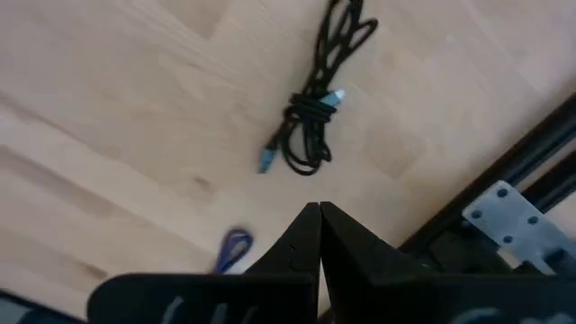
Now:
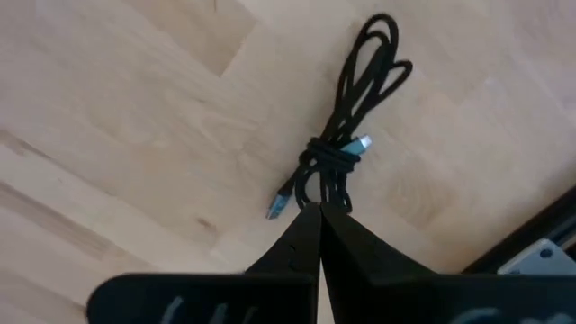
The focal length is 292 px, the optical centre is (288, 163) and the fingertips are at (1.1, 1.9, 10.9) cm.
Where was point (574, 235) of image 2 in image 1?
[527, 176]
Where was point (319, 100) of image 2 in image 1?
[298, 59]
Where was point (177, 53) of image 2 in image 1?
[168, 20]
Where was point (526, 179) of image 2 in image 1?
[487, 129]
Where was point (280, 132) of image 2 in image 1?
[264, 90]
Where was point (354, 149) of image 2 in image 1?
[330, 101]
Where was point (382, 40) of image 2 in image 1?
[350, 1]
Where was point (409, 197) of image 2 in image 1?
[383, 149]
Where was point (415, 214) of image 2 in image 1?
[390, 165]
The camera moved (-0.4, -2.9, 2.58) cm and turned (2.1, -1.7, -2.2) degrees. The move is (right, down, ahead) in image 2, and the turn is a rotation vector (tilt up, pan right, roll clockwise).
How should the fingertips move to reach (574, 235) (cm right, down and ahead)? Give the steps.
Same point in image 1: (527, 176)
Lens distortion: small
Corrected for the turn = (527, 176) rotated by (-2.1, 1.7, 2.2) degrees = (542, 197)
Parallax in y = 197 − 235 = -38 px
Pixels from centre = 197 − 163 = 34 px
Depth = (focal length × move down − pixels from centre × move ahead) / parallax = (292 × (-2.9) − 34 × 2.58) / (-38) = (-846.8 − 87.72) / (-38) = -934.52 / (-38) = 24.6 cm
Right of the camera ≈ 24.4 cm
Down from the camera ≈ 6.1 cm
Offset = (right, down, depth) − fingertips = (24.4, 6.1, 24.6) − (1.1, 1.9, 10.9) = (23.3, 4.2, 13.7) cm
Between the fingers? no
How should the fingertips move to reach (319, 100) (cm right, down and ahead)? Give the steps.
Same point in image 1: (298, 59)
Lens distortion: small
Corrected for the turn = (298, 59) rotated by (-2.1, 1.7, 2.2) degrees = (310, 71)
Parallax in y = 71 − 100 = -29 px
Pixels from centre = 71 − 163 = -92 px
Depth = (focal length × move down − pixels from centre × move ahead) / parallax = (292 × (-2.9) − (-92) × 2.58) / (-29) = (-846.8 − (-237.36)) / (-29) = -609.44 / (-29) = 21.0 cm
Right of the camera = (x − centre x) × depth / focal length = (319 − 288) × 21.0 / 292 = 2.2 cm
Down from the camera = (y − centre y) × depth / focal length = (100 − 163) × 21.0 / 292 = -4.5 cm
Offset = (right, down, depth) − fingertips = (2.2, -4.5, 21.0) − (1.1, 1.9, 10.9) = (1.1, -6.4, 10.1) cm
Between the fingers? no
